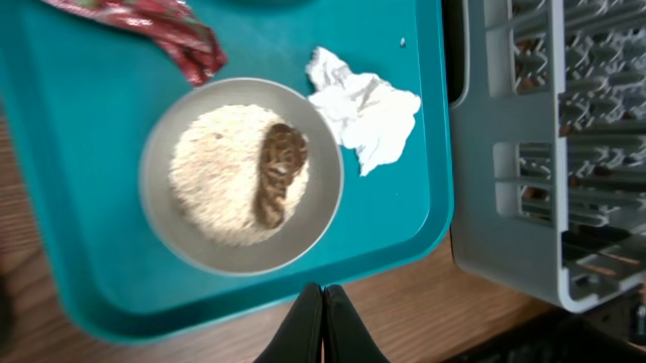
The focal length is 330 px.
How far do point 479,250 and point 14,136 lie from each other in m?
0.35

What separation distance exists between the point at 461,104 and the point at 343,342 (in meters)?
0.26

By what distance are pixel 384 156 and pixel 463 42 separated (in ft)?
0.37

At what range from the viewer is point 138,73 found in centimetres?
21.1

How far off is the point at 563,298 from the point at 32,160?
36.2 centimetres

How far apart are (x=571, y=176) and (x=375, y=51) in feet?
0.85

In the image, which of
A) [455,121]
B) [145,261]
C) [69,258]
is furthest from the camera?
[455,121]

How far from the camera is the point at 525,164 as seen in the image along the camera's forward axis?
248 millimetres

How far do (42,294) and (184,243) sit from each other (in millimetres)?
100

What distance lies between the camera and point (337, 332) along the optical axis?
0.212 ft

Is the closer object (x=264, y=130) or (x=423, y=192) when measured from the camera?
(x=264, y=130)

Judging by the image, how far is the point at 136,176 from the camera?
0.22m

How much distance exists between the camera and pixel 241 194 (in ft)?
0.74

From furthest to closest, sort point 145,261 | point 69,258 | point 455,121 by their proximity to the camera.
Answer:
point 455,121 > point 145,261 > point 69,258

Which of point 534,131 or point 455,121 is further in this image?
point 455,121

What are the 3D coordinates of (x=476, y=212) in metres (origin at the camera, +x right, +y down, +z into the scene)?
(0.135, 0.026, 0.288)

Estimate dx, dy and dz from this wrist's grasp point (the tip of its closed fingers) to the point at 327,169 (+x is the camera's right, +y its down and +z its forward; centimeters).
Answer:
(0.4, -4.3, 13.8)

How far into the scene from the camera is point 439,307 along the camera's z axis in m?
0.33

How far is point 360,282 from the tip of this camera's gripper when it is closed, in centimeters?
20.7

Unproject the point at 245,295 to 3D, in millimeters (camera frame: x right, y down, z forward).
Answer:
(-59, 87, 250)

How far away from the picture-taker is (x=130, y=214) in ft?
0.72

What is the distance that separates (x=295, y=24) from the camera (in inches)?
9.55

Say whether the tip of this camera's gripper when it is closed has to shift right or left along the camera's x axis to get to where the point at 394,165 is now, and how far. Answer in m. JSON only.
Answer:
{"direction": "right", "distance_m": 0.063}

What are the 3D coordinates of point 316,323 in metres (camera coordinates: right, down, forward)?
(-0.002, 0.030, 0.071)

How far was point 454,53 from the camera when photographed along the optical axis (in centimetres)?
27.4

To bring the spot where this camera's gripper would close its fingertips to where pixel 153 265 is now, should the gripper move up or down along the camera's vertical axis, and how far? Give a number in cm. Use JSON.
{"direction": "down", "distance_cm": 2.4}

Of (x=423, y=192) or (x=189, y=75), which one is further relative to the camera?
(x=423, y=192)
